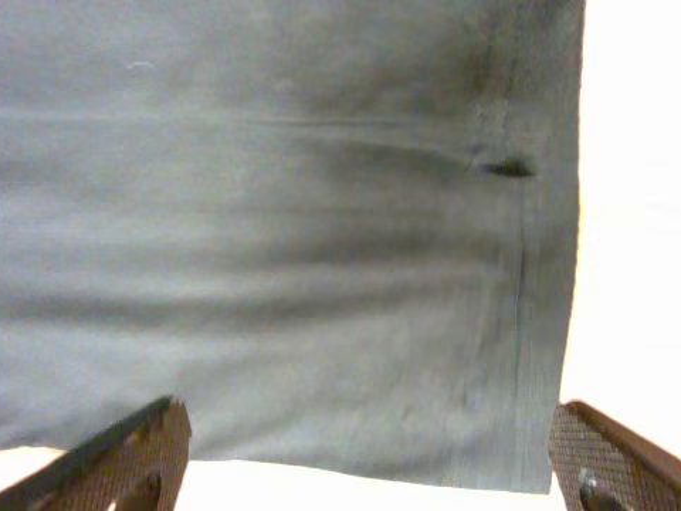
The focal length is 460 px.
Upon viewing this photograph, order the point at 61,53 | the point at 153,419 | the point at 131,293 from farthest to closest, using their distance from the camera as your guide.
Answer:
the point at 131,293 > the point at 61,53 > the point at 153,419

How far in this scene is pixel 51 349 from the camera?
0.794 ft

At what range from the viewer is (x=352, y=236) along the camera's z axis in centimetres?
17.5

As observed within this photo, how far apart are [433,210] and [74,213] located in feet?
0.482

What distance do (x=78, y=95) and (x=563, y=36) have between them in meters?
0.164

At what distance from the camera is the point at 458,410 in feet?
0.681

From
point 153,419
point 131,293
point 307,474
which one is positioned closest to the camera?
point 153,419

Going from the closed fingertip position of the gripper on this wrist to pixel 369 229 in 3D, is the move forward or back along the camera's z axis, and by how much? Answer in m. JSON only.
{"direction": "forward", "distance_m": 0.077}

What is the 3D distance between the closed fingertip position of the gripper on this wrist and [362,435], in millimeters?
144

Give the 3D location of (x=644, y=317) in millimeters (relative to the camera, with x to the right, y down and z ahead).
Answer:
(115, 23, 166)

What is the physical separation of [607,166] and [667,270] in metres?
0.047

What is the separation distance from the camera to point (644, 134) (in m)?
0.136

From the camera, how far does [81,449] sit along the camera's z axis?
7.1 cm

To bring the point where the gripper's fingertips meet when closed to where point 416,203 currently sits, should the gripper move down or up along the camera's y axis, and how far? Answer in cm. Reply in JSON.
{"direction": "up", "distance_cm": 5.3}

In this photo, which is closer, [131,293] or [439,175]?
[439,175]

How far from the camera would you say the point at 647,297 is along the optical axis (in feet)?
0.531

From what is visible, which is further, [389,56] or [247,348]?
[247,348]

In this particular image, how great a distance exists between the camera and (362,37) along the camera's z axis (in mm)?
140

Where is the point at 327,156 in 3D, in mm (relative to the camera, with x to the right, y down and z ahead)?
(-4, -35, 162)

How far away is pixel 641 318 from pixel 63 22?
0.230m

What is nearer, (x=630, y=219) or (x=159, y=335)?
(x=630, y=219)

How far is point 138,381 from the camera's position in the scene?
24.1 cm

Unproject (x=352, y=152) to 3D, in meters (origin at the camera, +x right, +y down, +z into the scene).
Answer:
(0.004, -0.035, 0.159)

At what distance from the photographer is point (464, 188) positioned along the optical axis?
0.515 ft

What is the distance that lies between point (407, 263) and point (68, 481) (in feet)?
0.433

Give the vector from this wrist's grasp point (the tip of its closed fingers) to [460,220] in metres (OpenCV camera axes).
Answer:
(0.037, -0.047, 0.068)
